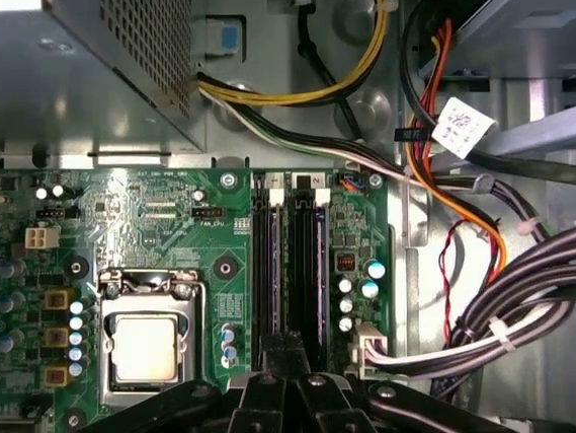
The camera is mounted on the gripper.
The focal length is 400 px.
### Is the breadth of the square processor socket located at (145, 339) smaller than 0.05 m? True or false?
true

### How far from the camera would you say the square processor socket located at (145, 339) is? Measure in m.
0.191 m

